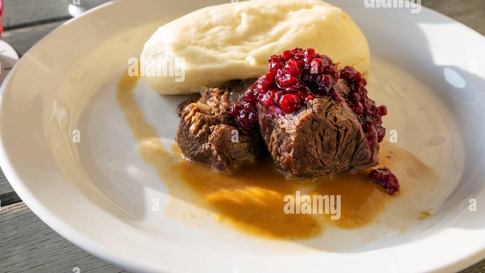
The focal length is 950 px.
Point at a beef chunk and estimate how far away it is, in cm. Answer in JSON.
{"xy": [317, 139], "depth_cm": 51.5}
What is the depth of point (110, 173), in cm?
53.1
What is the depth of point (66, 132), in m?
0.56
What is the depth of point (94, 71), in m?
0.60
